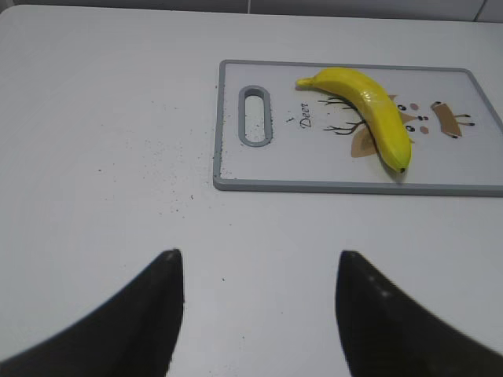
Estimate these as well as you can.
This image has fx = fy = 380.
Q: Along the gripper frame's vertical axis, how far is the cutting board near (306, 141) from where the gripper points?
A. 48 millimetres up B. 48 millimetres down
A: B
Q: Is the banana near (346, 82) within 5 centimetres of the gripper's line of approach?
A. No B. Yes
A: A
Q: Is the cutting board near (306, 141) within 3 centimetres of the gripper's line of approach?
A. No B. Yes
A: A
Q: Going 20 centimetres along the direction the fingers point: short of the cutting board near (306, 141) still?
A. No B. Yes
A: B
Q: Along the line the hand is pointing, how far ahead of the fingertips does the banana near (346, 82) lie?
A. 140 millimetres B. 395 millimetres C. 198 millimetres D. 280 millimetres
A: B
